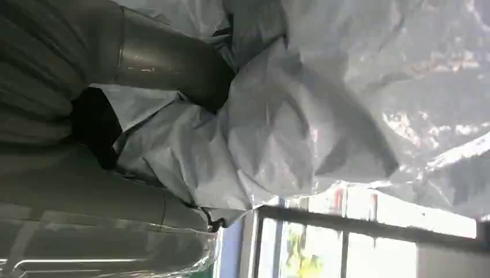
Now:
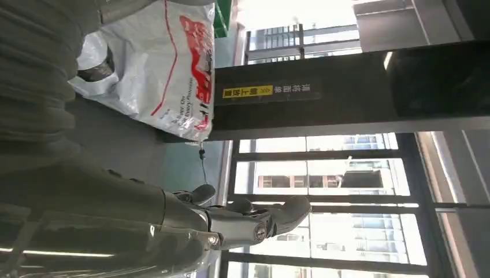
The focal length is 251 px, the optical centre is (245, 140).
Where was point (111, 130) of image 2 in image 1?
out of view
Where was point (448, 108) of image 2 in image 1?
out of view
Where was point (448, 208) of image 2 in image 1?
out of view
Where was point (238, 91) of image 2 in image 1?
out of view
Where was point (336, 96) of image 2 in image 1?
out of view
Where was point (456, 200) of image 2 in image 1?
out of view
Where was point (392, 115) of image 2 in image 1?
out of view
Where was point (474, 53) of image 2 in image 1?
out of view
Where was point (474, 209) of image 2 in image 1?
out of view
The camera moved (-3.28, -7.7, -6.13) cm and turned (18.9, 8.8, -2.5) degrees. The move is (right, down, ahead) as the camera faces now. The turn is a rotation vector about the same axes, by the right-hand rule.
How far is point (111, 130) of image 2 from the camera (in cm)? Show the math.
In image 1: out of view, so can't triangulate
Depth ≈ 33.2 cm
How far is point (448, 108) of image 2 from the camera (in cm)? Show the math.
In image 1: out of view, so can't triangulate
Depth ≈ 34.3 cm
